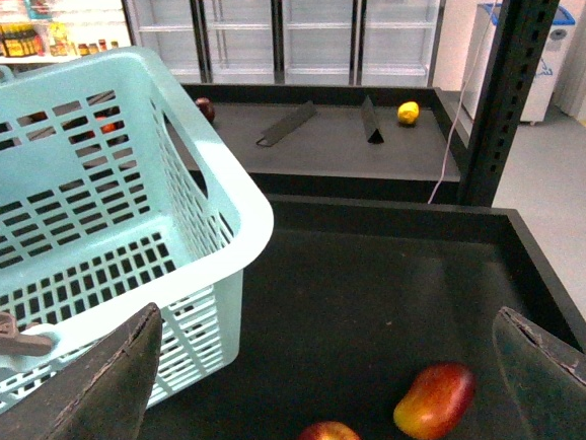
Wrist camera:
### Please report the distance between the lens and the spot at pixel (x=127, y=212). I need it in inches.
about 18.0 inches

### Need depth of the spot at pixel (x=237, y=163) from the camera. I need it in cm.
about 24.7 centimetres

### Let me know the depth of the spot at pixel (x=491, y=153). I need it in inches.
about 28.5 inches

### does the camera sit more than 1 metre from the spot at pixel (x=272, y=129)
yes

